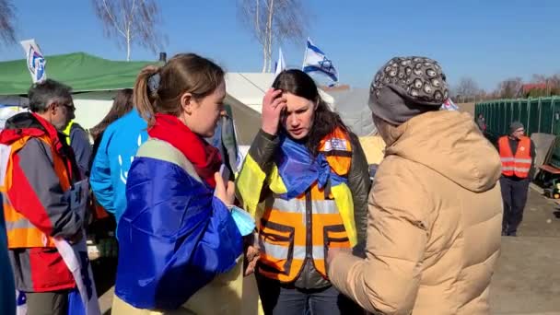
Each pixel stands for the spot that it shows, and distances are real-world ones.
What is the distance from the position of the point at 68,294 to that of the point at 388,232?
7.83 feet

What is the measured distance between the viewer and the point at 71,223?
2957 mm

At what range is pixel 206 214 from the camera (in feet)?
5.68

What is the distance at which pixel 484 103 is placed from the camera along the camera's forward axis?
3347 centimetres

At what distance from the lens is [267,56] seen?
2909 centimetres

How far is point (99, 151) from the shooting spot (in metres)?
3.31

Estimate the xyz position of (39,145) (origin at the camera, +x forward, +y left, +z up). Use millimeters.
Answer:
(2891, 1424, 68)

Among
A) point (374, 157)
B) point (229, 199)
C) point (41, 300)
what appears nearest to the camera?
point (229, 199)

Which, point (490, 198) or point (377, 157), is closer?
point (490, 198)

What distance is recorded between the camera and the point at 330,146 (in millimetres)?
2639

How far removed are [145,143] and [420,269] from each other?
3.44ft

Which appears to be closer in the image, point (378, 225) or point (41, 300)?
point (378, 225)

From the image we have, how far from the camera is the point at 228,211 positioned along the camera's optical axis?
70.9 inches

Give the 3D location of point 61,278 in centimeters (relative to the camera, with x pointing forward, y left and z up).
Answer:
(301, 135, -75)

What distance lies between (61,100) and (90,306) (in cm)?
140

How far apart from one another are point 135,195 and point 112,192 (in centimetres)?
203

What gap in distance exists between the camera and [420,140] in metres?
1.62

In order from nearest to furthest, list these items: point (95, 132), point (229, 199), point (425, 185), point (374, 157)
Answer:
point (425, 185)
point (229, 199)
point (95, 132)
point (374, 157)

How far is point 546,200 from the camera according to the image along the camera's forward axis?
1221cm

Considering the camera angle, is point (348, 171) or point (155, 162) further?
point (348, 171)

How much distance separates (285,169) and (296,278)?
580mm

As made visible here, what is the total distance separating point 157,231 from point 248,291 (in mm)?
1030

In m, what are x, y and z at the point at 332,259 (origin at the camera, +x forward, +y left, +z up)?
(1.94, -0.21, -0.40)
